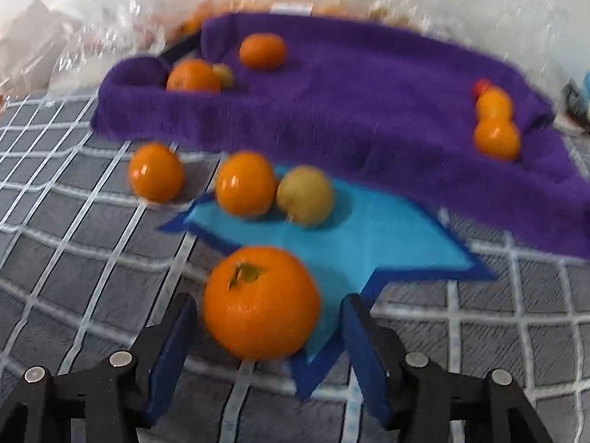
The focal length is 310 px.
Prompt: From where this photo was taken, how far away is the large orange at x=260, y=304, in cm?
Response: Roughly 9.2 cm

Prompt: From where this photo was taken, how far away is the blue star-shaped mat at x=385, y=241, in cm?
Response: Roughly 13.9 cm

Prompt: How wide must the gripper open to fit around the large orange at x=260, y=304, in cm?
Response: Roughly 4.0 cm

